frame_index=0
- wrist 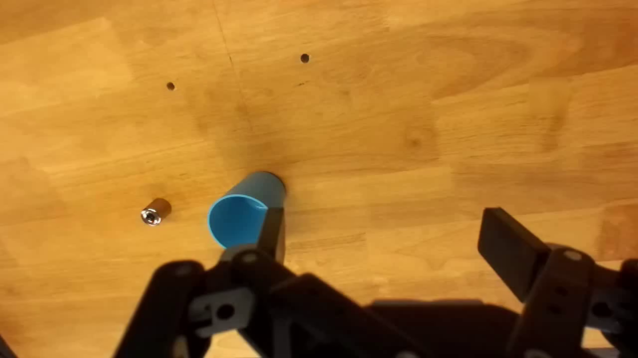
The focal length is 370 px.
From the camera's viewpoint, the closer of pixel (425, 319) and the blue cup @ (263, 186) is pixel (425, 319).
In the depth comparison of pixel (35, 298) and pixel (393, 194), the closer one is pixel (393, 194).
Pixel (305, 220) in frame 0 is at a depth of 47.0 cm.
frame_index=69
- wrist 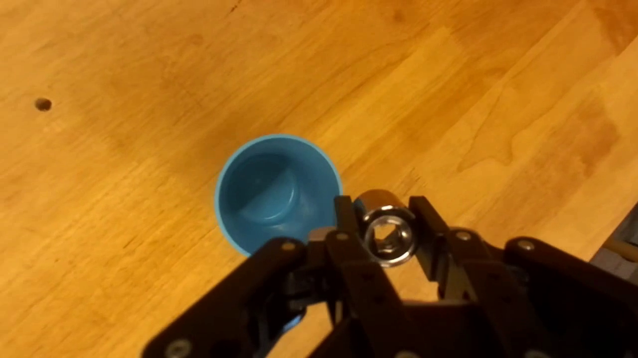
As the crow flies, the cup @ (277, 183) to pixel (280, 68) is 9.4 cm.
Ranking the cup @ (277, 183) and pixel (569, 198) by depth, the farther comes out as pixel (569, 198).
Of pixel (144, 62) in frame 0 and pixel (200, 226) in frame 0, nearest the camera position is pixel (144, 62) in frame 0.
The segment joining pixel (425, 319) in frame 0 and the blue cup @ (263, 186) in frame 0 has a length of 33.2 cm.
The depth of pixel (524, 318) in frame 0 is 8.0 cm.
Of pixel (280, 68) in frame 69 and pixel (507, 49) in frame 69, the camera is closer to pixel (280, 68) in frame 69.
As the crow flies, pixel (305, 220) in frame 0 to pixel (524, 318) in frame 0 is 39.6 cm.
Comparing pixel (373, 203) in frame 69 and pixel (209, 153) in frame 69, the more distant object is pixel (209, 153) in frame 69.
